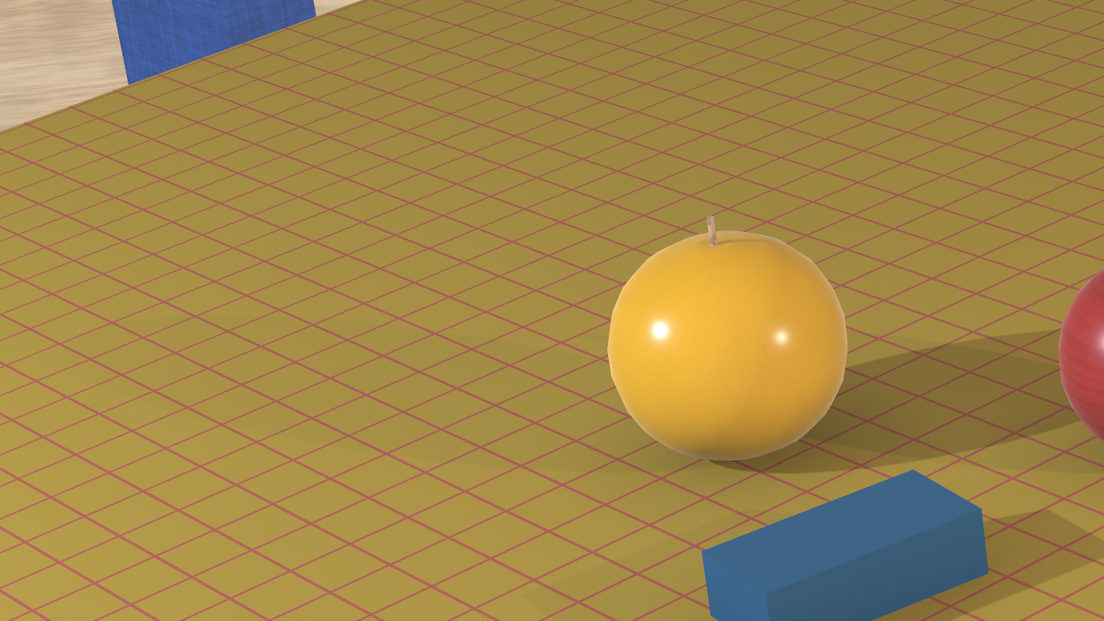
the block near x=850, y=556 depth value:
1.15 metres
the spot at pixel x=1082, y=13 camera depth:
1.66 metres
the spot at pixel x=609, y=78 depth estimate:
1.67 metres
